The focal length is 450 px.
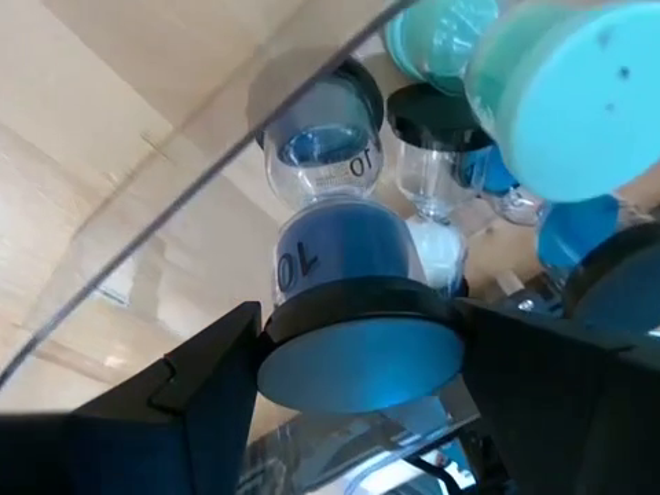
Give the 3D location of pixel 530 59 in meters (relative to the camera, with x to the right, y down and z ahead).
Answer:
(0.040, -0.038, 0.090)

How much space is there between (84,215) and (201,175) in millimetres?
57

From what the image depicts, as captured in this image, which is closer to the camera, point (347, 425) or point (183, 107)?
point (183, 107)

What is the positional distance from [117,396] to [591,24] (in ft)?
0.338

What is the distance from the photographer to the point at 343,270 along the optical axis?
3.55 inches

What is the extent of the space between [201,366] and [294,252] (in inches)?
1.42

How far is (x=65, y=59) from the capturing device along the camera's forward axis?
15.8 cm

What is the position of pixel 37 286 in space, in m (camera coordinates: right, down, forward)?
(-0.145, 0.019, 0.217)

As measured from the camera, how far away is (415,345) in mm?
89

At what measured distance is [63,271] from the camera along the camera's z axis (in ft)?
0.702

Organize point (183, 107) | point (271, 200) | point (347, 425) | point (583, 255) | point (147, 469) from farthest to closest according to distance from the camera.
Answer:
point (347, 425), point (271, 200), point (183, 107), point (583, 255), point (147, 469)

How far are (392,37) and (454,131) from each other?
4.9cm

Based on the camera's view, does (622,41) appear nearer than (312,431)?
Yes

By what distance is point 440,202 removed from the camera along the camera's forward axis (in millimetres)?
160

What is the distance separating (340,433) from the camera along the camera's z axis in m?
0.309

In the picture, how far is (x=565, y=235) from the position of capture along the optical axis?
15.0 cm

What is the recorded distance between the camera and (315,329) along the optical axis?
8.1 centimetres

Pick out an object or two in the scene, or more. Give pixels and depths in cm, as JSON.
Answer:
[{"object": "mint-green cap", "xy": [590, 90], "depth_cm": 9.1}, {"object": "black cap", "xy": [433, 138], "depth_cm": 14.7}, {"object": "blue-capped sand timer", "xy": [343, 261], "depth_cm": 9.2}]
